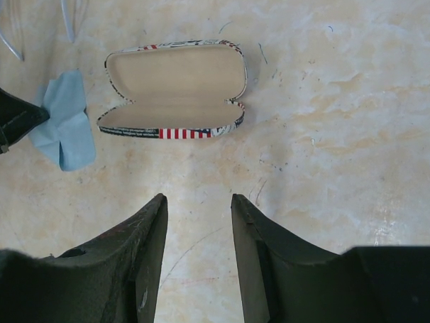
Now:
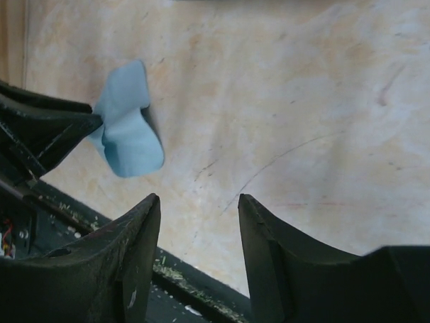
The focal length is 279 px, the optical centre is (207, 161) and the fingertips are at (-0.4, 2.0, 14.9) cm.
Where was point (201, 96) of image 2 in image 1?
[136, 196]
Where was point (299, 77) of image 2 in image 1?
[205, 184]
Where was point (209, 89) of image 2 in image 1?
[142, 192]
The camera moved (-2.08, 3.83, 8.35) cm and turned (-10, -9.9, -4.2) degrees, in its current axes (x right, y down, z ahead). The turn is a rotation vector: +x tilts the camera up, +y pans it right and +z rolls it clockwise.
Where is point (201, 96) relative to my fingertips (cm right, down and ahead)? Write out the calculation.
Match in image 1: (136, 196)
Lens distortion: small
Without the rotation = (136, 196) rotated by (10, 9.9, 4.2) degrees = (185, 143)
Shift in y = 143 − 96 = 47 px
Pixels from centre = 143 − 161 = -18 px
Depth = (focal length × move down − pixels from centre × move ahead) ÷ shift = (279 × 3.83 − (-18) × 8.35) ÷ 47 = (1068.57 − (-150.3)) ÷ 47 = 1218.87 ÷ 47 = 25.9 cm
Right of the camera = (x − centre x) × depth ÷ focal length = (201 − 207) × 25.9 ÷ 279 = -0.6 cm
Down from the camera = (y − centre y) × depth ÷ focal length = (96 − 161) × 25.9 ÷ 279 = -6.0 cm
From the fingertips = (right, down, depth) − fingertips = (-0.6, -6.0, 25.9) − (-0.4, 2.0, 14.9) = (-0.2, -8.0, 11.0) cm
Is that point where the fingertips would close? no
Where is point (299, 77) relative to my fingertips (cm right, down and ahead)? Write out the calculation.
Match in image 1: (205, 184)
Lens distortion: small
Without the rotation = (205, 184) rotated by (10, 9.9, 4.2) degrees = (254, 137)
Shift in y = 137 − 77 = 60 px
Pixels from centre = 137 − 161 = -24 px
Depth = (focal length × move down − pixels from centre × move ahead) ÷ shift = (279 × 3.83 − (-24) × 8.35) ÷ 60 = (1068.57 − (-200.4)) ÷ 60 = 1268.97 ÷ 60 = 21.1 cm
Right of the camera = (x − centre x) × depth ÷ focal length = (299 − 207) × 21.1 ÷ 279 = 7.0 cm
Down from the camera = (y − centre y) × depth ÷ focal length = (77 − 161) × 21.1 ÷ 279 = -6.4 cm
From the fingertips = (right, down, depth) − fingertips = (7.0, -6.4, 21.1) − (-0.4, 2.0, 14.9) = (7.4, -8.4, 6.2) cm
Is that point where the fingertips would close? no
